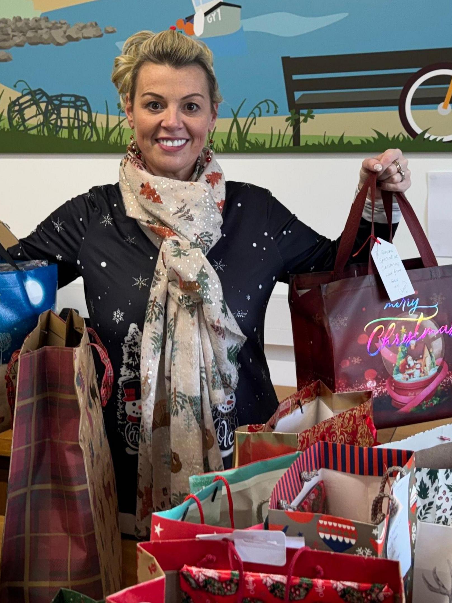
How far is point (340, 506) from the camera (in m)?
0.83
